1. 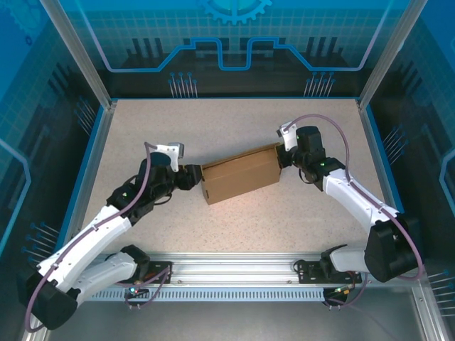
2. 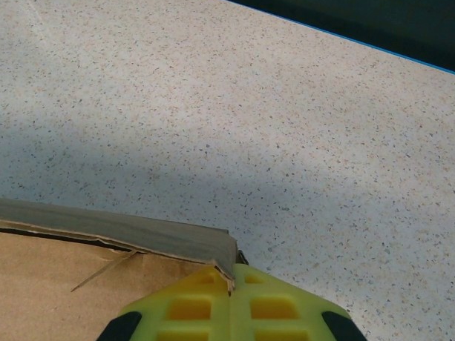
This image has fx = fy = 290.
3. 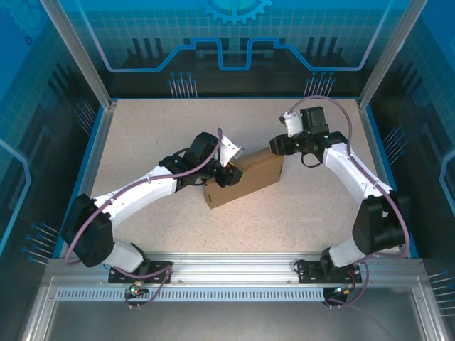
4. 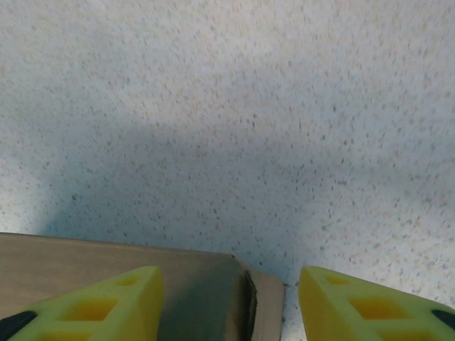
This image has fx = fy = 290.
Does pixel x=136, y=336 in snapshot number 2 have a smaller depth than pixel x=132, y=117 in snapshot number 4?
Yep.

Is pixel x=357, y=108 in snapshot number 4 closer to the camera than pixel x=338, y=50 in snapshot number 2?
Yep.

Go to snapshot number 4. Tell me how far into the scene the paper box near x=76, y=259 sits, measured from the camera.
~12.4 centimetres.

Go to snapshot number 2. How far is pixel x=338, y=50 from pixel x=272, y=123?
~16.6 centimetres.

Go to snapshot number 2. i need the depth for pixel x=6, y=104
~34.7 centimetres.

